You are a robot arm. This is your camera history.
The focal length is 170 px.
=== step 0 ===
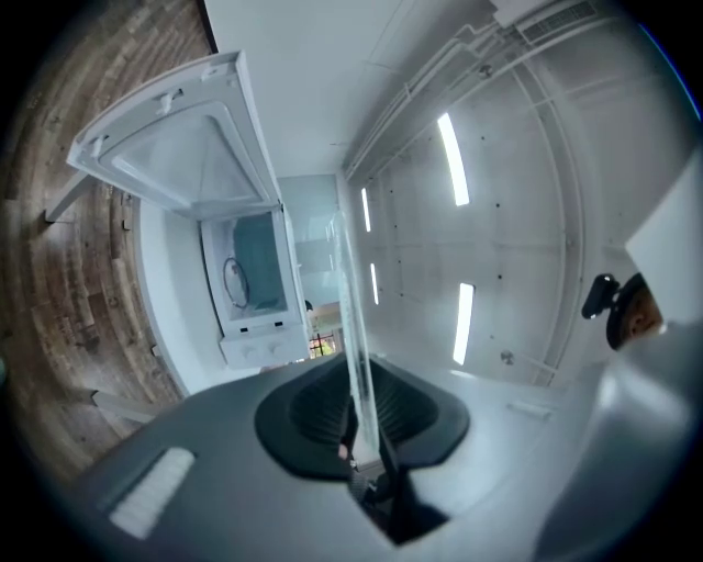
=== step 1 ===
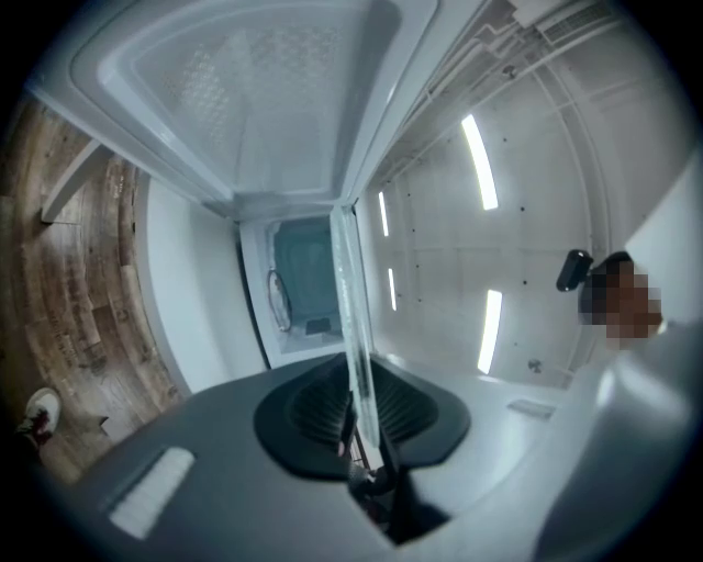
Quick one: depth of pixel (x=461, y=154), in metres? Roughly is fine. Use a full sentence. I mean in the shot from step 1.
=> Looking through the camera, pixel (x=461, y=154) is about 2.3m away.
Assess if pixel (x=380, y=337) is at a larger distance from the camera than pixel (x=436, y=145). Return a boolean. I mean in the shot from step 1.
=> True
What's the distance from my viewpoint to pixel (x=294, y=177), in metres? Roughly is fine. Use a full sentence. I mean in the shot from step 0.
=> Along the camera's viewing axis, pixel (x=294, y=177) is 4.5m out.
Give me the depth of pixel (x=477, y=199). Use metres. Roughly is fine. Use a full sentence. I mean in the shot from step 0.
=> In camera coordinates, pixel (x=477, y=199) has a depth of 2.1m.
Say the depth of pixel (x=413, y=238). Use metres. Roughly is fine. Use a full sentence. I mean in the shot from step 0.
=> The range from the camera to pixel (x=413, y=238) is 3.7m.
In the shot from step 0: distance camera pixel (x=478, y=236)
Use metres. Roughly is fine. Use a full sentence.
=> Pixel (x=478, y=236) is at a depth of 2.2m.
